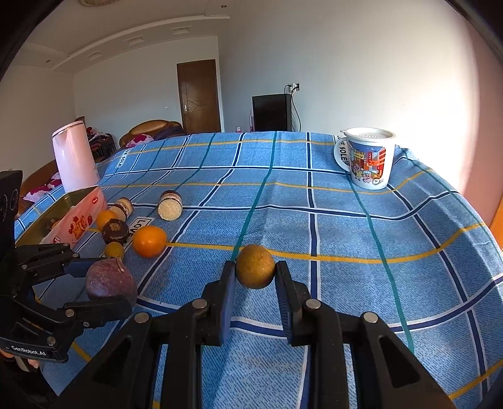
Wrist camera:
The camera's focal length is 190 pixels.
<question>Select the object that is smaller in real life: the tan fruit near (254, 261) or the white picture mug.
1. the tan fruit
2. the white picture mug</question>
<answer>1</answer>
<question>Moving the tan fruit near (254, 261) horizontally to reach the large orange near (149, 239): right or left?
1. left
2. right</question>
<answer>1</answer>
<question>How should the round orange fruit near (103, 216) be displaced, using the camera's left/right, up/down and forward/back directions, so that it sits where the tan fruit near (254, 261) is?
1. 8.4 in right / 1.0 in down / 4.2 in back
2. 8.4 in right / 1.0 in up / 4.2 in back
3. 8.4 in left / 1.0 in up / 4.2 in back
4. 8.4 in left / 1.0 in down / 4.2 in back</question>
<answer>1</answer>
